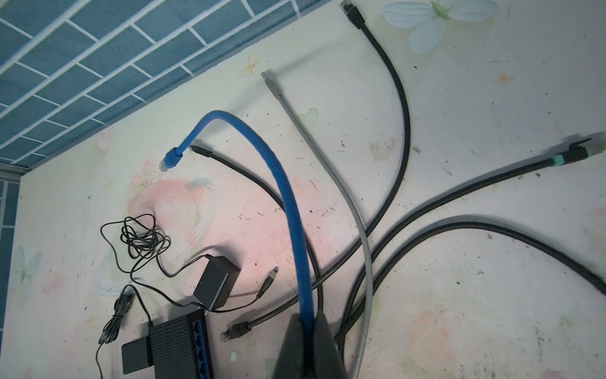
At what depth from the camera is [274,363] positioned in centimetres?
25.2

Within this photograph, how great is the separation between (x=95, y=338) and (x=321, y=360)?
0.493 metres

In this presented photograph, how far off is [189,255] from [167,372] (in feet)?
0.435

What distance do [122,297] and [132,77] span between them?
0.352m

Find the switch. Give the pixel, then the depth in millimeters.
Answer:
(175, 343), 272 millimeters

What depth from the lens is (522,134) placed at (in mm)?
211

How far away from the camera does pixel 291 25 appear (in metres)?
0.336

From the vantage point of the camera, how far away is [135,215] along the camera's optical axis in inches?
15.03

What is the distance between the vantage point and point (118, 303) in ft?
1.109

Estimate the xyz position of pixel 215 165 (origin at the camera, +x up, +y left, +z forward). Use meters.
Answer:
(0.033, 0.132, 0.340)

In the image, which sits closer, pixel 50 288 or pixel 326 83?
pixel 326 83

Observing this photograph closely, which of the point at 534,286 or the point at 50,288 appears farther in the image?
the point at 50,288

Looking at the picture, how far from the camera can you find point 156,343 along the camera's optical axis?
0.282m

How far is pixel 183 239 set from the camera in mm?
334

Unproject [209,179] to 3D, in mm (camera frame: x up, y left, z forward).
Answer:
(13, 140, 338)

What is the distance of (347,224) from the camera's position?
9.96 inches

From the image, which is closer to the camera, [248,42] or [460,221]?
[460,221]

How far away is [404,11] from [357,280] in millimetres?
304
